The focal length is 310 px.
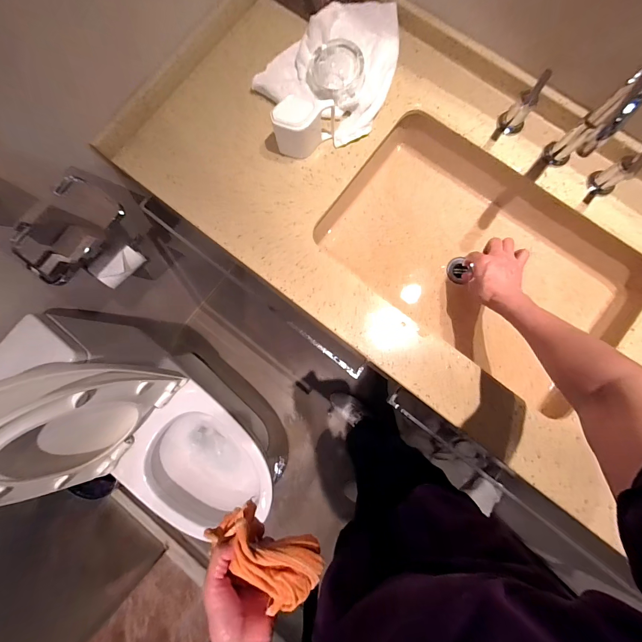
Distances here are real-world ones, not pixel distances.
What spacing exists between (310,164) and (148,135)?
1.081ft

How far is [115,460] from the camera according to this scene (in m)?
0.94

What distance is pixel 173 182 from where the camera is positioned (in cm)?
61.7

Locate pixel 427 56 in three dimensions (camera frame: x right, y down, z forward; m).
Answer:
(0.215, -0.535, 0.631)

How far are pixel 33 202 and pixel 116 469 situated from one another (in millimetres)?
788

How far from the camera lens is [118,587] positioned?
104.7 centimetres

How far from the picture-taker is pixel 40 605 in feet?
4.18

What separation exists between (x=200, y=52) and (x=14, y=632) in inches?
81.01

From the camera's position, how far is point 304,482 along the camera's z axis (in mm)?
1316

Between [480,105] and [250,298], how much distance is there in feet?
3.33

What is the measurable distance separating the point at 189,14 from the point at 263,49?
146mm

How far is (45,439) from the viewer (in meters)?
0.70

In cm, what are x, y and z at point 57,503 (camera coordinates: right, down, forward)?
(-108.7, 75.2, 129.0)

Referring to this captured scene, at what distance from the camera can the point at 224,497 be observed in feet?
3.51

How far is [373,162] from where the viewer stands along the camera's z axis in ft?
2.31

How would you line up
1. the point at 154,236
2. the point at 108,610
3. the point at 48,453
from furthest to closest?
the point at 108,610
the point at 154,236
the point at 48,453

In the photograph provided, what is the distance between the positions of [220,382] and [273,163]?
39.68 inches

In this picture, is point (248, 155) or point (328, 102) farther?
point (248, 155)

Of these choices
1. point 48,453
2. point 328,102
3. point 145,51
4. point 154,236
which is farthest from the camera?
point 154,236

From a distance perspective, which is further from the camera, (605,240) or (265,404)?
(265,404)

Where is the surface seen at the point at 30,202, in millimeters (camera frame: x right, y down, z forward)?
(-536, -218, 575)

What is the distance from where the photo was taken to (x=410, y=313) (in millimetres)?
682

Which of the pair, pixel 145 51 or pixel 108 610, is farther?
pixel 108 610
